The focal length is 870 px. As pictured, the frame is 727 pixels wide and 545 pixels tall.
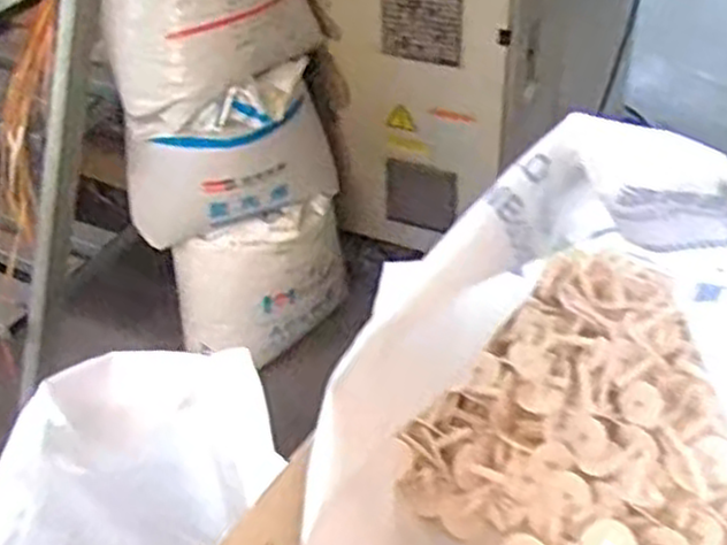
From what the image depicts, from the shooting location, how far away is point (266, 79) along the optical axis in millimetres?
1272

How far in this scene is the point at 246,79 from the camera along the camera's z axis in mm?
1237

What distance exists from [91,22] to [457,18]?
544 mm

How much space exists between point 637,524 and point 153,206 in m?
0.968

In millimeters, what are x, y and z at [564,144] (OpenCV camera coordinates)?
(122, -79, 538)

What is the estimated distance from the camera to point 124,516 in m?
1.076

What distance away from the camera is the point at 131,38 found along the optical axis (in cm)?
115.4

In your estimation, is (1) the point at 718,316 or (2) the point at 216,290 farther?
(2) the point at 216,290

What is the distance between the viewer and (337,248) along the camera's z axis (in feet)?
5.394

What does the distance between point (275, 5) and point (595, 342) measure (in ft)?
2.342

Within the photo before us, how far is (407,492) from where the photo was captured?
0.687 m

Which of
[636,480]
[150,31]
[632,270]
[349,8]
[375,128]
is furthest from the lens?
[375,128]

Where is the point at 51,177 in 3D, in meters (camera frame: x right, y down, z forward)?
(-0.472, -0.143, 1.272)

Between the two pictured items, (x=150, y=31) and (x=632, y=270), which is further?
(x=150, y=31)

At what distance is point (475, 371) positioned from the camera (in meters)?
0.725

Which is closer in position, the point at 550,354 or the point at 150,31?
the point at 550,354

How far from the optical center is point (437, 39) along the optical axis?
1.354m

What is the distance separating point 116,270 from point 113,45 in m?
0.449

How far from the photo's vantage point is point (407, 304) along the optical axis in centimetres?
52.9

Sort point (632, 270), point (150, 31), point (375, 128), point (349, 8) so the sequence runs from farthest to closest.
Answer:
point (375, 128) > point (349, 8) > point (150, 31) > point (632, 270)

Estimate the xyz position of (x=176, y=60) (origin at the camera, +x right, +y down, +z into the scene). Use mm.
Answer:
(-261, -297, 1186)

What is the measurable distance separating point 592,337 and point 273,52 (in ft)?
2.373

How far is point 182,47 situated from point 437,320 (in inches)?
29.93
